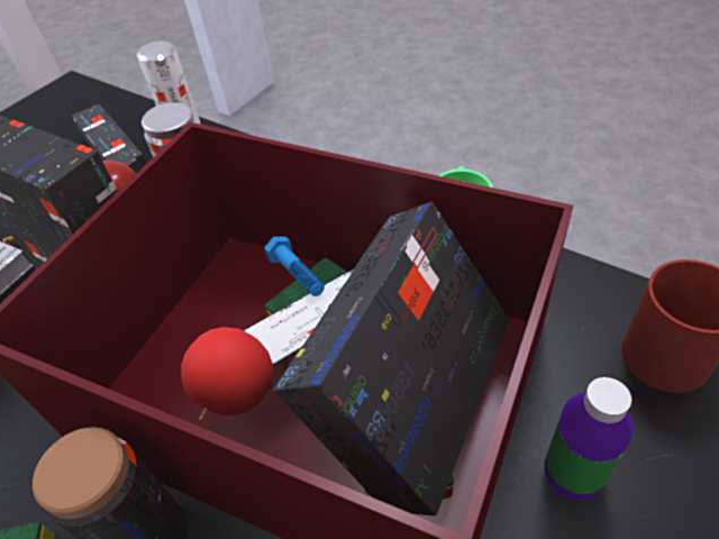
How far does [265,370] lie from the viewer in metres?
0.470

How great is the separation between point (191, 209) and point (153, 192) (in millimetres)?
68

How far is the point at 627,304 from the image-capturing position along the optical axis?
0.636 meters

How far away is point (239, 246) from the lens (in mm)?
740

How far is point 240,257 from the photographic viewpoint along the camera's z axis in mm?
727

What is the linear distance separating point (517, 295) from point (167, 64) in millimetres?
572

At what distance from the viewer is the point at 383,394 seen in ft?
1.444

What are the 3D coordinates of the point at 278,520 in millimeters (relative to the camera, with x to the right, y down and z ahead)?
(-64, 196, 463)

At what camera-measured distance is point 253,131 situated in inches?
97.30

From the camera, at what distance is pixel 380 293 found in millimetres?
461

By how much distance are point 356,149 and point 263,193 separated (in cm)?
172.0

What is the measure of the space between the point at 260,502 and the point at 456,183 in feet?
1.026

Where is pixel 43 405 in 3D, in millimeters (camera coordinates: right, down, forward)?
(-274, 118, 517)

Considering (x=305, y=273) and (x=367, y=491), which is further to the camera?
(x=305, y=273)

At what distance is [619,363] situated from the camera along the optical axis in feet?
1.933

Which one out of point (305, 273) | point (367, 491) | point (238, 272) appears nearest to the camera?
point (367, 491)

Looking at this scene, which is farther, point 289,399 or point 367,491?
point 367,491
